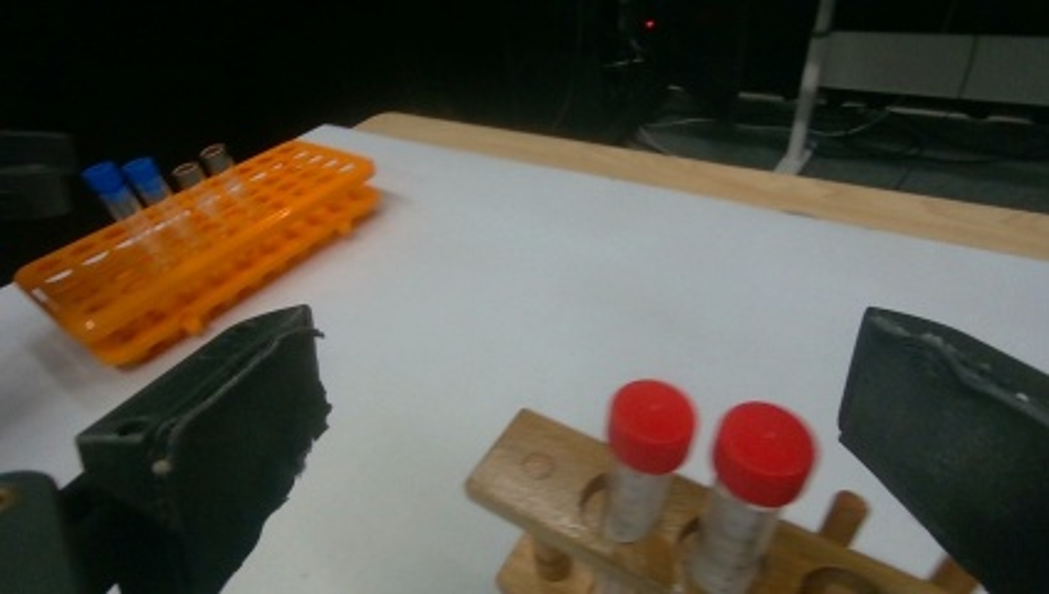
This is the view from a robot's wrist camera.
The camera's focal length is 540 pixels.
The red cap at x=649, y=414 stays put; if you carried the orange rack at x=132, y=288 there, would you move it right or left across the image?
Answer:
right
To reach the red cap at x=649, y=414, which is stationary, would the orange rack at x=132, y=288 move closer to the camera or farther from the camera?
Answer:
closer
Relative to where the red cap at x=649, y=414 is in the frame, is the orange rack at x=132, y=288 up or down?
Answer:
up
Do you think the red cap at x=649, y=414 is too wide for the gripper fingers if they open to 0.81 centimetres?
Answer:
Yes
